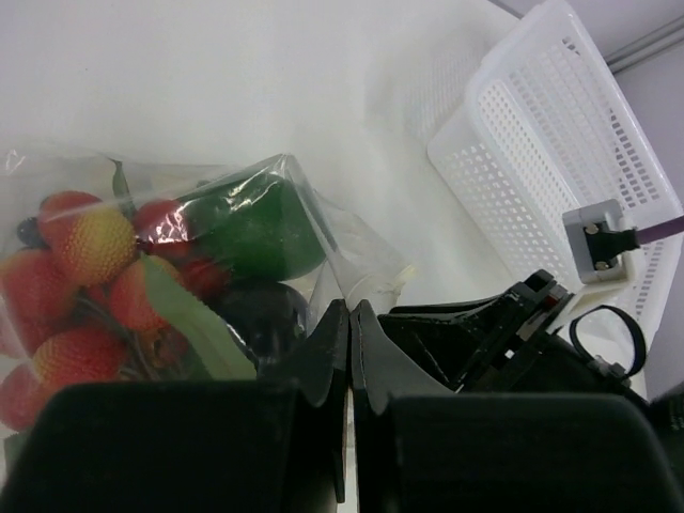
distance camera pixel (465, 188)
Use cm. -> Around 44.1 centimeters.
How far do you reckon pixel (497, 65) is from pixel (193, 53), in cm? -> About 27.1 centimeters.
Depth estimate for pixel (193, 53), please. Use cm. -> About 34.3 centimeters.
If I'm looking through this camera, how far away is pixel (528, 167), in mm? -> I'd estimate 554 millimeters.
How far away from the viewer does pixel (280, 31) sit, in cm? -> Somewhere near 39.1 centimeters.
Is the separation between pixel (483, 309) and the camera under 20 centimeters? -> No
